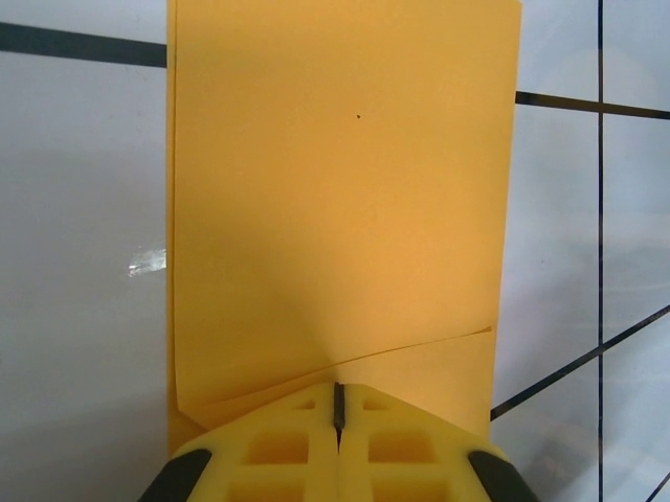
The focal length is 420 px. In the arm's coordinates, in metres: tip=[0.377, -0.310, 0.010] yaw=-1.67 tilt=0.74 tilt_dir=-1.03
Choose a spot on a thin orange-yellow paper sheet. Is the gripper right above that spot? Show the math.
Thin orange-yellow paper sheet: pixel (340, 128)
Where the gripper would land: (332, 400)
Error right in the image ~ 0.002 m
Error up in the image ~ 0.062 m
Image right, in the arm's axes = (cos(yaw), sin(yaw)) = (cos(-1.67), sin(-1.67)) = (-0.099, -0.995)
Image up, in the arm's axes = (-sin(yaw), cos(yaw)) = (0.995, -0.099)
Move = error right * image right + error up * image up = 0.002 * (-0.099, -0.995) + 0.062 * (0.995, -0.099) = (0.061, -0.008) m
Target = tip + move = (0.377, -0.310) + (0.061, -0.008) = (0.438, -0.318) m
Distance to move = sqrt(0.061**2 + (-0.008)**2) = 0.062 m
Lined up (within 0.02 m)? 0.062 >= 0.02, so no
